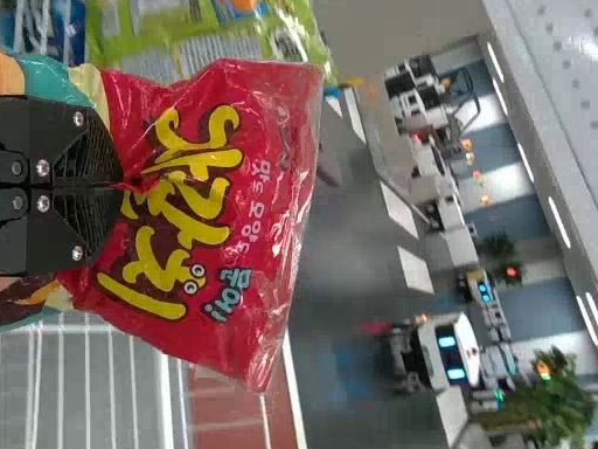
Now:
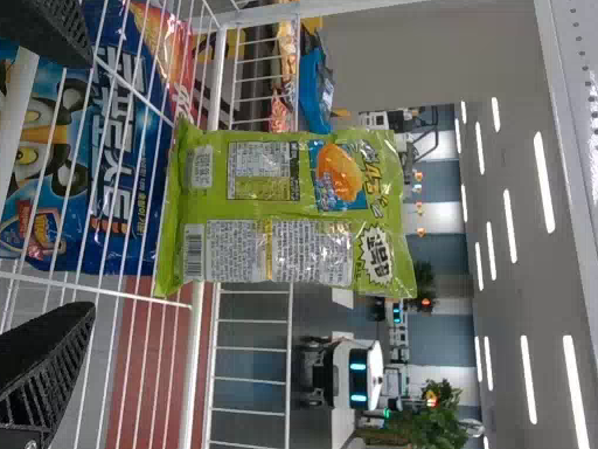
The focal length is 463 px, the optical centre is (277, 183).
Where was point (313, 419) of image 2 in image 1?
[418, 410]
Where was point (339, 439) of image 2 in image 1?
[452, 425]
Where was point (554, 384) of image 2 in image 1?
out of view
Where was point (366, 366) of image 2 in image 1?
[455, 340]
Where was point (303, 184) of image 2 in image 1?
[200, 6]
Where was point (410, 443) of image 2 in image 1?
[532, 419]
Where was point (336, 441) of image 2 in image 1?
[450, 428]
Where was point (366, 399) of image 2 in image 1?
[464, 373]
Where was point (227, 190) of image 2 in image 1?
[132, 29]
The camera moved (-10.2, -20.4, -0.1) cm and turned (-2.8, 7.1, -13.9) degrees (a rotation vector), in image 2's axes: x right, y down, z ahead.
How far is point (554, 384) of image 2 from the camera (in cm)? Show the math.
In image 1: out of view, so can't triangulate
Depth by eye ≈ 496.9 cm
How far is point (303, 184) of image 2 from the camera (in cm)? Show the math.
In image 1: (200, 6)
Lens distortion: small
Without the rotation = (200, 6) rotated by (2.8, -7.1, 13.9) degrees = (188, -46)
Parallax in y = -46 - 184 = -230 px
Pixels from centre = -46 - 183 = -229 px
Depth = (focal length × move down - pixels from centre × move ahead) / parallax = (463 × (-20.4) - (-229) × (-0.1)) / (-230) = (-9445.2 - 22.9) / (-230) = -9468.1 / (-230) = 41.2 cm
